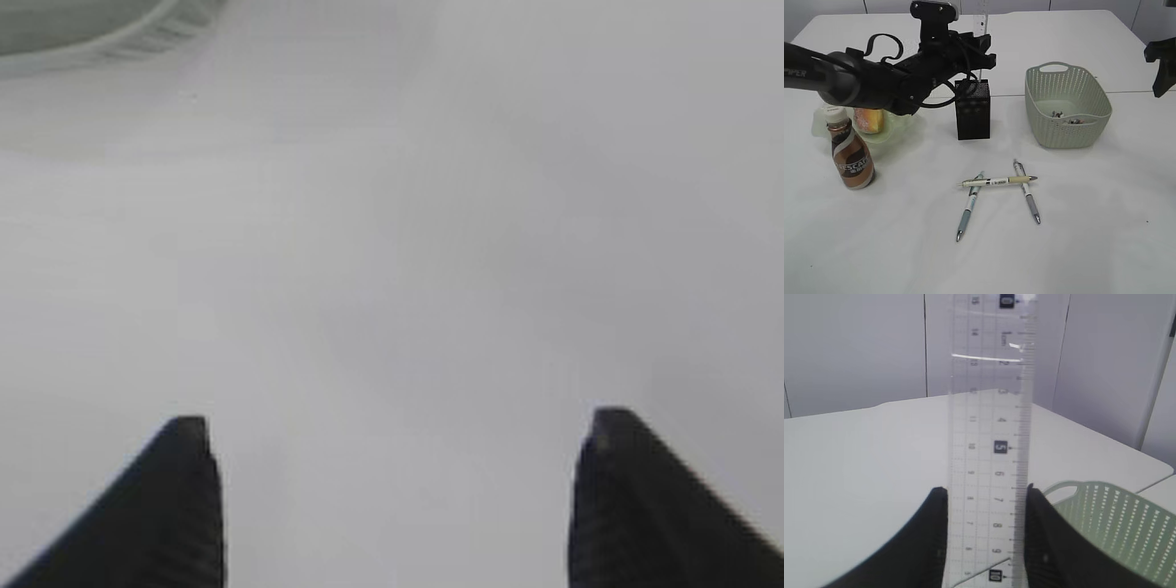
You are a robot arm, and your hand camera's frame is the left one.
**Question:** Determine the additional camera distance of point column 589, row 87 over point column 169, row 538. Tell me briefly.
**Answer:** Approximately 8.2 in.

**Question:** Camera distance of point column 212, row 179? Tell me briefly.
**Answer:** Maybe 12.1 in.

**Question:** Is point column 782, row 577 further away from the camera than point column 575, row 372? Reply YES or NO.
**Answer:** NO

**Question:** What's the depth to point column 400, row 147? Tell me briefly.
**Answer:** Roughly 12.0 in.

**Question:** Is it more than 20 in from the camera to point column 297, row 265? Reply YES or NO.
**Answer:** NO

